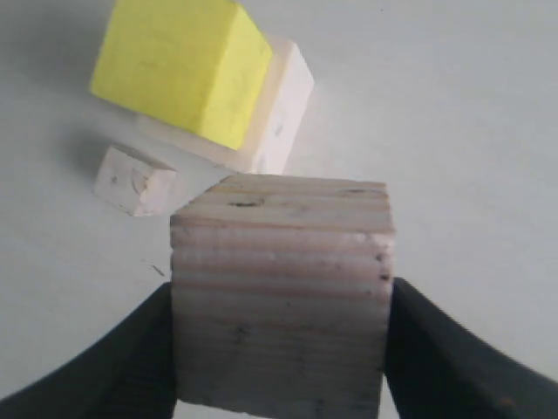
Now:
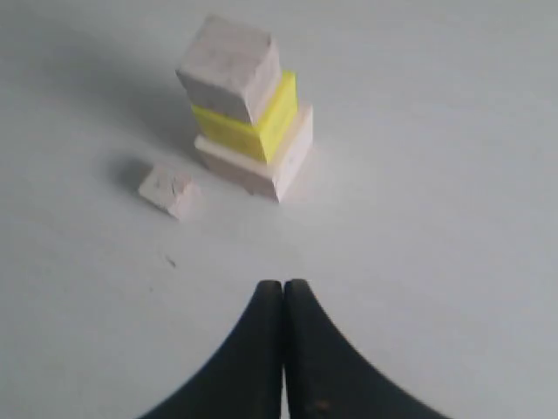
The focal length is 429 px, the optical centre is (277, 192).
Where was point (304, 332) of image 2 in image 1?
on the gripper
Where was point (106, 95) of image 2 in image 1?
[45, 50]
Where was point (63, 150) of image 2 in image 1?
[10, 132]
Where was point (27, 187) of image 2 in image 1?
out of view
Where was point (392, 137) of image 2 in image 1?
[434, 64]
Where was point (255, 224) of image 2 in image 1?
hidden
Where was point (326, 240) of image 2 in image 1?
hidden
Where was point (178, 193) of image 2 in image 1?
[141, 189]
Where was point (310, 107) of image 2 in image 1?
[295, 52]
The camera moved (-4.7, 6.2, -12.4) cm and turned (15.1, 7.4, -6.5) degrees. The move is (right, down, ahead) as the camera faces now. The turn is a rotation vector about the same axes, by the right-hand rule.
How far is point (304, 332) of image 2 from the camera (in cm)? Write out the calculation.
In image 1: it moves with the camera, so can't triangulate
Estimated depth ≈ 8.8 cm
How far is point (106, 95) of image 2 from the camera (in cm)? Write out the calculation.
In image 1: (45, 50)
Lens distortion: small
Without the rotation = (45, 50) rotated by (-15.1, -7.4, 6.5) degrees = (-3, 133)
Shift in x = -3 - 106 = -109 px
Pixels from centre = -3 - 277 = -280 px
Depth = (focal length × move right - pixels from centre × move ahead) / shift = (429 × (-4.7) - (-280) × (-12.4)) / (-109) = (-2016.3 - 3472) / (-109) = -5488.3 / (-109) = 50.4 cm
